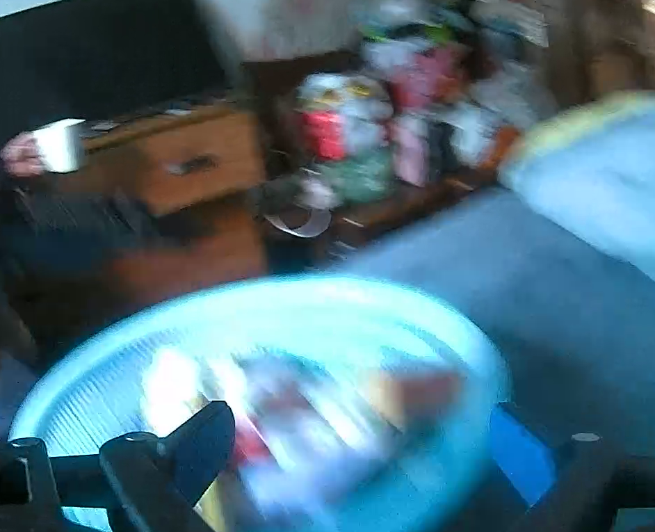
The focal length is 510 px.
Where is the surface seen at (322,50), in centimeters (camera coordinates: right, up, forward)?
(-2.4, 77.3, 175.6)

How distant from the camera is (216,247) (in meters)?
1.33

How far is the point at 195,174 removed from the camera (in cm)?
115.9

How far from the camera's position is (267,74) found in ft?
5.37

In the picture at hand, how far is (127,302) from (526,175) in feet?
3.16

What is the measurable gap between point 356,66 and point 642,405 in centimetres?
164.4

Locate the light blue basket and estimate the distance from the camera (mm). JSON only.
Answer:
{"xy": [94, 394], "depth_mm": 413}

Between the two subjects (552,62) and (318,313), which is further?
(552,62)

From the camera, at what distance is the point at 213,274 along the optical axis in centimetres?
134.1

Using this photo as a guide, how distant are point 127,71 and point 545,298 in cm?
128.2

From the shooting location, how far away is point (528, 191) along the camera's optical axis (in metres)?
0.94

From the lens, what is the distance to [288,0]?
1.67 meters

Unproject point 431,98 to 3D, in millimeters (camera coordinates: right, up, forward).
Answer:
(362, 596, 1755)

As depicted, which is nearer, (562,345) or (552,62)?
(562,345)

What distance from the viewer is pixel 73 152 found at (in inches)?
34.33

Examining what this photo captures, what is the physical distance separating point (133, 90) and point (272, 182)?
0.51 metres

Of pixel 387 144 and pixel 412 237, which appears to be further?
pixel 387 144

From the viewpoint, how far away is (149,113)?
135.1 cm
